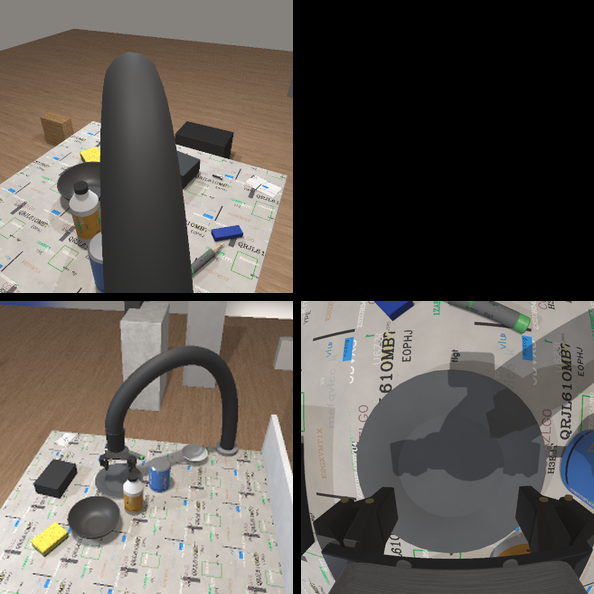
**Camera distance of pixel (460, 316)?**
15.6 centimetres

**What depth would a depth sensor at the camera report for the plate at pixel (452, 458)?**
17.6 centimetres

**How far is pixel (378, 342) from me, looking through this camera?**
16.3 centimetres

